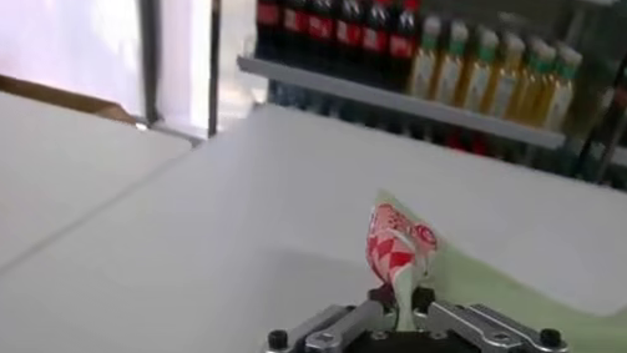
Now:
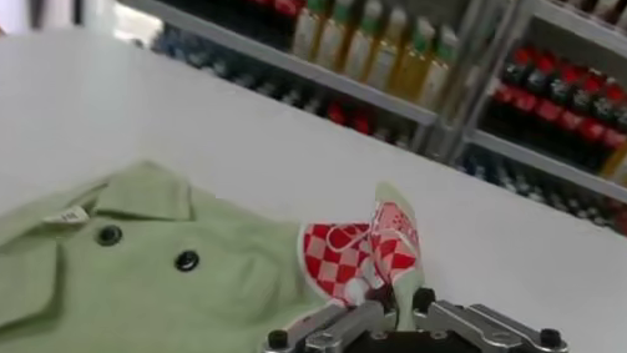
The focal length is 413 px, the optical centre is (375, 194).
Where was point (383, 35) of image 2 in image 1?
[503, 64]
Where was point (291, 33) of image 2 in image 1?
[407, 75]
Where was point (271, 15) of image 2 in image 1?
[387, 61]
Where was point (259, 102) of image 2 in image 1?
[451, 157]
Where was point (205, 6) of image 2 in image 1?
[322, 62]
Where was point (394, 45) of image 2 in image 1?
[514, 72]
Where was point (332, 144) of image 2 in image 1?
[539, 192]
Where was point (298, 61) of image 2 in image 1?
[416, 101]
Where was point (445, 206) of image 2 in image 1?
out of view
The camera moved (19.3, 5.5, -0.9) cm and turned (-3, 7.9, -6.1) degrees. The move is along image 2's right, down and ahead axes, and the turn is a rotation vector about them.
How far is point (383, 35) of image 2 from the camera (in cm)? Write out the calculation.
In image 1: (503, 64)
Lens distortion: small
With the camera's turn undone = (503, 64) rotated by (3, -7.9, 6.1) degrees = (458, 56)
Disparity in x = 458 - 383 = 75 px
Pixels from centre = 458 - 375 = 83 px
Depth = (focal length * move right - pixels from centre * move ahead) / disparity = (413 * 19.3 - 83 * (-0.9)) / 75 = (7970.9 - (-74.7)) / 75 = 8045.6 / 75 = 107.3 cm
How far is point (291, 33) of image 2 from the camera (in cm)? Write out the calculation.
In image 1: (407, 75)
Lens distortion: small
With the camera's turn undone = (407, 75) rotated by (3, -7.9, 6.1) degrees = (364, 53)
Disparity in x = 364 - 291 = 73 px
Pixels from centre = 364 - 375 = -11 px
Depth = (focal length * move right - pixels from centre * move ahead) / disparity = (413 * 19.3 - (-11) * (-0.9)) / 73 = (7970.9 - 9.9) / 73 = 7961 / 73 = 109.1 cm
